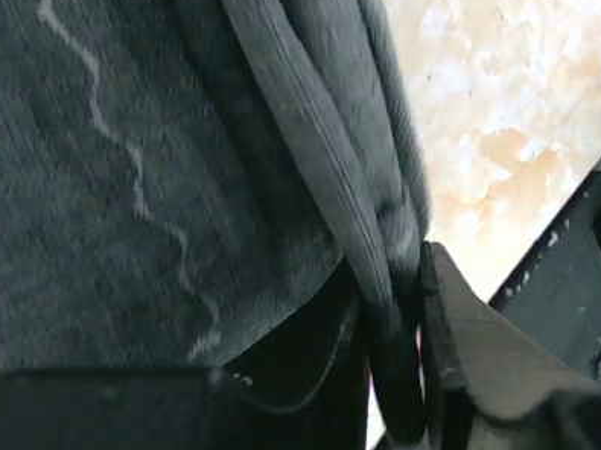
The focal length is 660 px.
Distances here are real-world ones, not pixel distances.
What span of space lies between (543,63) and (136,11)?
6.71 inches

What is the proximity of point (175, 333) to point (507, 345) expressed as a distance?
88 millimetres

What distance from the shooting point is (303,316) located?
102 millimetres

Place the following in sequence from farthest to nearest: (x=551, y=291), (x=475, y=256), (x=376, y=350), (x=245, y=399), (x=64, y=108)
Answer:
1. (x=551, y=291)
2. (x=475, y=256)
3. (x=64, y=108)
4. (x=376, y=350)
5. (x=245, y=399)

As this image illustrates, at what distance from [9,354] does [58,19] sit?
66 millimetres

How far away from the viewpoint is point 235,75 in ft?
0.482

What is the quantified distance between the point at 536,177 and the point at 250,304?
0.143 metres

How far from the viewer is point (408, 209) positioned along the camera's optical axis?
0.135 meters

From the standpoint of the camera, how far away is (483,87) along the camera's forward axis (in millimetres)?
226

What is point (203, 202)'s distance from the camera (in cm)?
15.3

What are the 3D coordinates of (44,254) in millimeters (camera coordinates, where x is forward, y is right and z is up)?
(138, -49, -5)

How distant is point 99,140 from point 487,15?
5.84 inches

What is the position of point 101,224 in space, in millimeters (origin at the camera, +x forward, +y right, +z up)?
(143, -40, 0)

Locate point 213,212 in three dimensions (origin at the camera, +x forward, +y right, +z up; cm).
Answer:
(15.4, -1.9, 0.3)

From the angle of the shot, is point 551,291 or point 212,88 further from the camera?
point 551,291

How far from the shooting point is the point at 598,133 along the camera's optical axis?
0.281 meters

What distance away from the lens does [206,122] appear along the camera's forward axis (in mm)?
151

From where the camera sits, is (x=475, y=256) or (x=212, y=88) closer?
(x=212, y=88)

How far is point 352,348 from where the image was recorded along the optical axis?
0.094 metres

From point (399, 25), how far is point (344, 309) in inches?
4.81

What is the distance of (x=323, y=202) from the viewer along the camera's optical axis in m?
0.122

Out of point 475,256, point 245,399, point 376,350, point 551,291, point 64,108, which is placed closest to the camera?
point 245,399

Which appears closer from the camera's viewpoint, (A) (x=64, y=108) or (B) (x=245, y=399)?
(B) (x=245, y=399)
